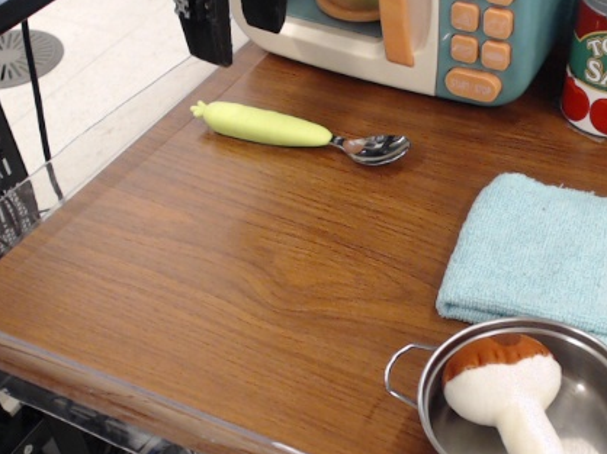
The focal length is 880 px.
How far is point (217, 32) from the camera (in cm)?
50.9
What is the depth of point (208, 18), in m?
0.502
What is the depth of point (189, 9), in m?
0.493
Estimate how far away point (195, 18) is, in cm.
50.6
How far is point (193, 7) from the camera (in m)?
0.495
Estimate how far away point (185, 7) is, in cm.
49.3
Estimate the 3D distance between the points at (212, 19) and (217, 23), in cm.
0.4
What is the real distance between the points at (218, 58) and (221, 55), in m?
0.003
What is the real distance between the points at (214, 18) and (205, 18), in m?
0.006
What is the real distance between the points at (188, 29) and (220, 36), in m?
0.023
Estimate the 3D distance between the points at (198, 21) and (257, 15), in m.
0.072
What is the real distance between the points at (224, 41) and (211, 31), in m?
0.012
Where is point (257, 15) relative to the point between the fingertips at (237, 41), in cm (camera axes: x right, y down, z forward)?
1.0, -2.1, 1.5
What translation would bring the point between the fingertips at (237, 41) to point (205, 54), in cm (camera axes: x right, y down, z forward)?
-1.4, 1.5, -2.4
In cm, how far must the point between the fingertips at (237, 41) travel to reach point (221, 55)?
3.8
